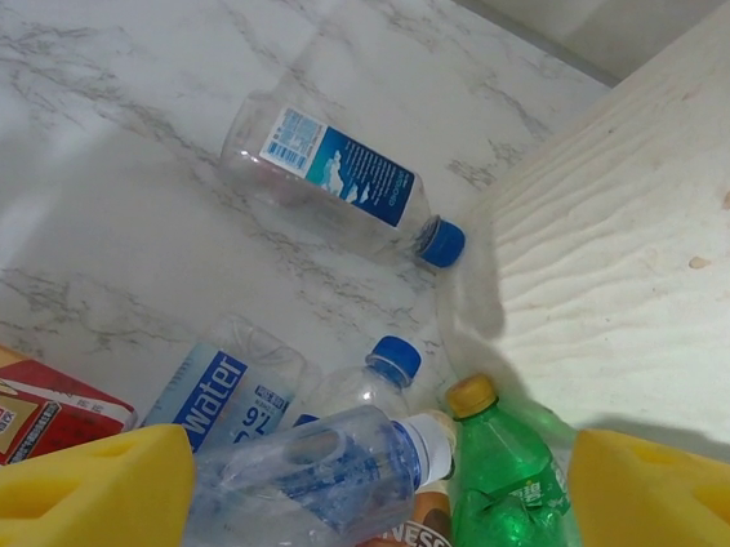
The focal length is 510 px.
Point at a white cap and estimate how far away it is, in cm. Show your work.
Location: (427, 435)
Edges: (417, 414), (440, 479)
Span in pixels = sqrt((440 - 417)^2 + (479 - 414)^2) = 69 px
True span ≈ 3.1 cm
Distance = focal length * true span / span in pixels = 510 * 3.1 / 69 = 22.9 cm
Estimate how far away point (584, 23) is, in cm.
50.7
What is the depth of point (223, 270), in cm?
30.7
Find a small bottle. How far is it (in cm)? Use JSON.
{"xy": [288, 160], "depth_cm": 28.5}
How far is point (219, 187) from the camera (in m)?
0.318
